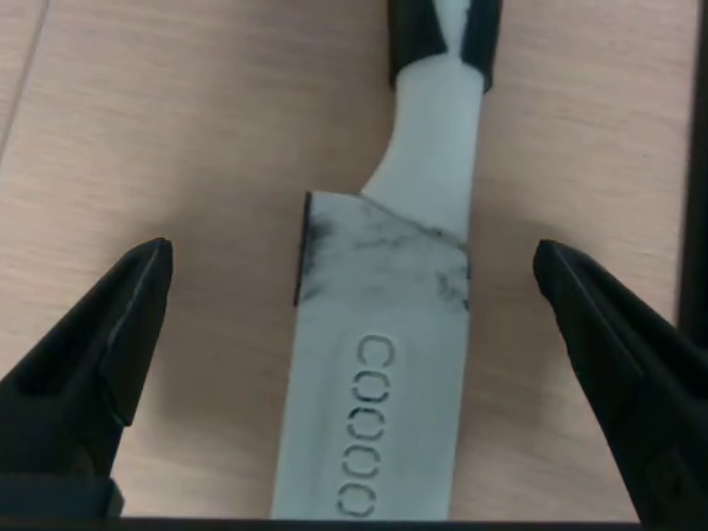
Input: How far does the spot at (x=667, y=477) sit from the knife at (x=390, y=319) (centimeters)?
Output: A straight line from the knife at (x=390, y=319) to the spot at (x=667, y=477) would be 5.4 centimeters long.
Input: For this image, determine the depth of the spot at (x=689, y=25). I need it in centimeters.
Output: The camera sees the spot at (x=689, y=25) at a depth of 15.0 centimeters.
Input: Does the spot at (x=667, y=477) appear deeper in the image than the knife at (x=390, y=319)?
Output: No.
